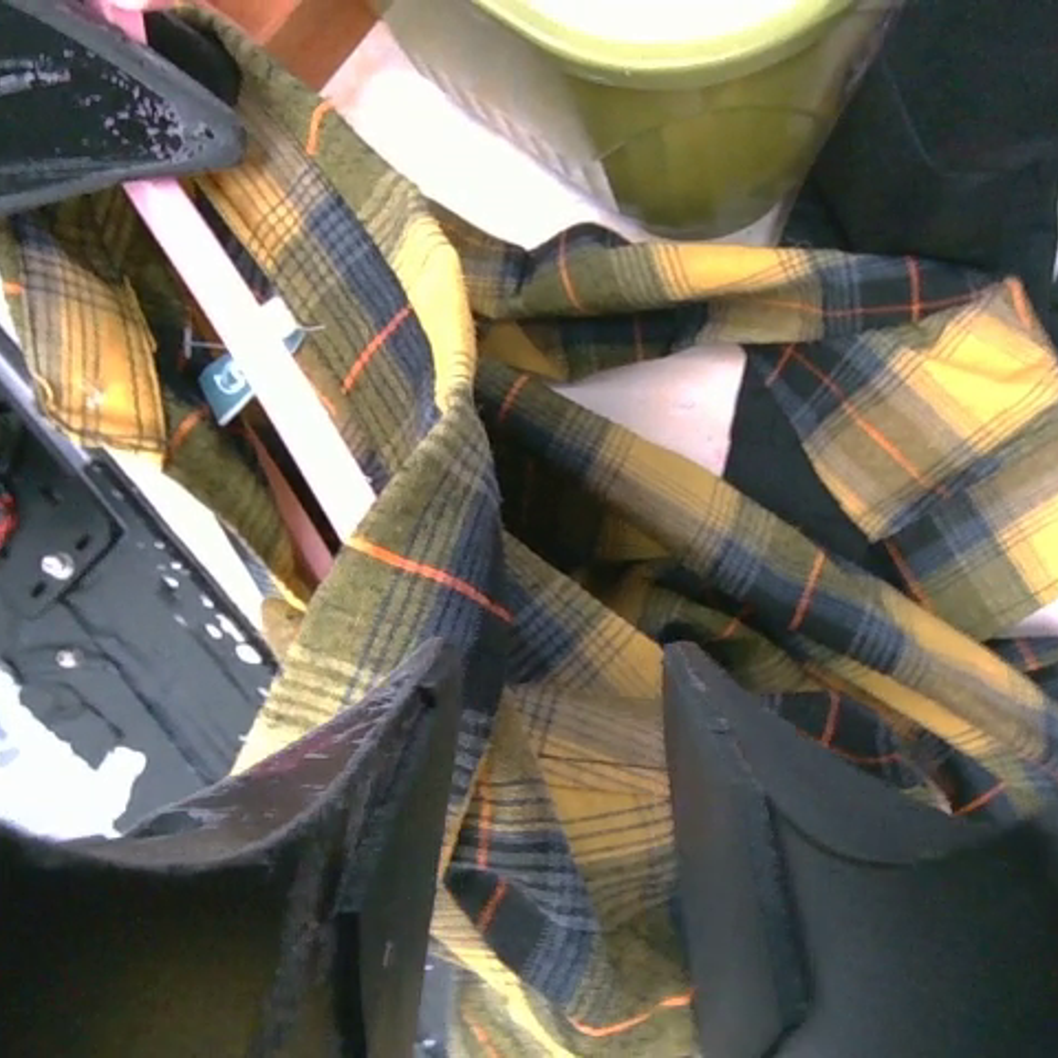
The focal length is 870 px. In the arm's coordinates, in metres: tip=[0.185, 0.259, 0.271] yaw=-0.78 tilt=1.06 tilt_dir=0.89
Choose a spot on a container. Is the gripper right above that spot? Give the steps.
Container: pixel (688, 111)
Going straight down, the gripper lands at: (663, 677)
Offset right in the image ≈ 0.021 m
Offset up in the image ≈ 0.191 m
Image right, in the arm's axes = (cos(yaw), sin(yaw)) = (cos(-0.78), sin(-0.78)) = (0.711, -0.703)
Image up, in the arm's axes = (-sin(yaw), cos(yaw)) = (0.703, 0.711)
Move = offset right · image right + offset up · image up = 0.021 · (0.711, -0.703) + 0.191 · (0.703, 0.711) = (0.149, 0.121) m
Goal = tip + move = (0.185, 0.259) + (0.149, 0.121) = (0.334, 0.380) m
Distance to move = √(0.149² + 0.121²) = 0.192 m
Lined up (within 0.02 m)? 0.192 ≥ 0.02, so no
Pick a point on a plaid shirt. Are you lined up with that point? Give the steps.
Plaid shirt: pixel (876, 364)
Going straight down, the gripper lands at: (663, 677)
Offset right in the image ≈ 0.094 m
Offset up in the image ≈ 0.130 m
Image right, in the arm's axes = (cos(yaw), sin(yaw)) = (cos(-0.78), sin(-0.78)) = (0.711, -0.703)
Image up, in the arm's axes = (-sin(yaw), cos(yaw)) = (0.703, 0.711)
Move = offset right · image right + offset up · image up = 0.094 · (0.711, -0.703) + 0.130 · (0.703, 0.711) = (0.158, 0.026) m
Goal = tip + move = (0.185, 0.259) + (0.158, 0.026) = (0.343, 0.285) m
Distance to move = √(0.158² + 0.026²) = 0.160 m
Lined up (within 0.02 m)? 0.160 ≥ 0.02, so no
